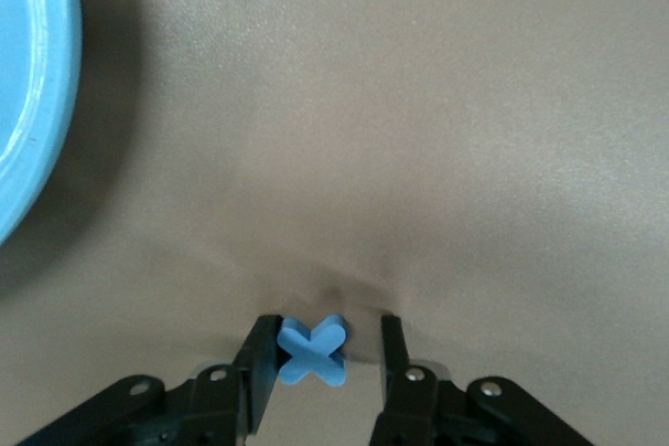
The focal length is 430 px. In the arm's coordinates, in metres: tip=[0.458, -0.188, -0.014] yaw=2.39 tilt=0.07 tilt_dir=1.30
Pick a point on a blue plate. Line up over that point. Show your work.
Blue plate: pixel (40, 10)
Going straight down, the gripper lands at: (329, 356)
Offset right in the image ≈ -0.072 m
Offset up in the image ≈ 0.118 m
Image right, in the arm's axes = (cos(yaw), sin(yaw)) = (cos(2.39), sin(2.39)) = (-0.731, 0.683)
Image up, in the arm's axes = (-sin(yaw), cos(yaw)) = (-0.683, -0.731)
Move = offset right × image right + offset up × image up = -0.072 × (-0.731, 0.683) + 0.118 × (-0.683, -0.731) = (-0.028, -0.135) m
New position = tip + move = (0.458, -0.188) + (-0.028, -0.135) = (0.430, -0.323) m
Length of the move = √((-0.028)² + (-0.135)²) = 0.138 m
Lined up to begin with (within 0.02 m)? 0.138 ≥ 0.02, so no
